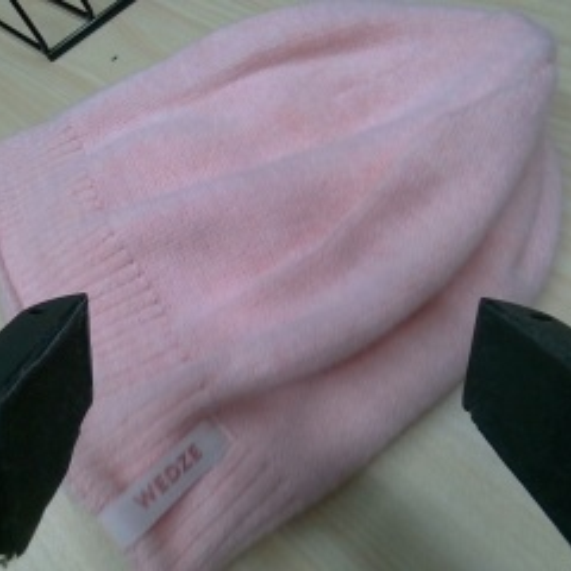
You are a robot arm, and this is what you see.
* **est. length of the small label:** 36 mm
